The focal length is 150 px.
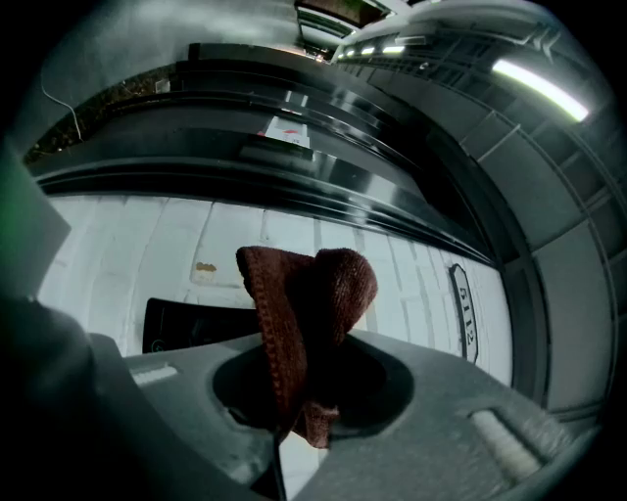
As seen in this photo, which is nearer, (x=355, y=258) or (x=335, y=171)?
(x=355, y=258)

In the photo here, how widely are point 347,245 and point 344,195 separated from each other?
65mm

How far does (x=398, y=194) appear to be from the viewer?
9.21 inches

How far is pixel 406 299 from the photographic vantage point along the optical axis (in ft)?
0.643

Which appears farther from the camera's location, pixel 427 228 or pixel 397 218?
pixel 427 228

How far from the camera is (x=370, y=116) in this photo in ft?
4.454

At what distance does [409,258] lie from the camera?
236mm

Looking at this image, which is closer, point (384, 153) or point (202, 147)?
point (202, 147)

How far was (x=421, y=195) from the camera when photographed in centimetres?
96.8

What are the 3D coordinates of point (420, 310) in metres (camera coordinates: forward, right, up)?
(0.199, 0.171, -0.098)

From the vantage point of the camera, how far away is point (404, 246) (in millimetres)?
243

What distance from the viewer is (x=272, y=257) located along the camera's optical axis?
8.8cm

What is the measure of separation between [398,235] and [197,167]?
0.303m

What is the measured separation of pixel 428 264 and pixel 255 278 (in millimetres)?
318

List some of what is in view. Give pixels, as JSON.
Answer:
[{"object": "black keypad", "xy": [182, 322]}]

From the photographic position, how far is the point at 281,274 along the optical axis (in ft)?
0.285

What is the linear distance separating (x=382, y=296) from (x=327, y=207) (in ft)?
0.450

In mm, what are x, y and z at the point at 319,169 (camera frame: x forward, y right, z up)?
(175, 7, 102)
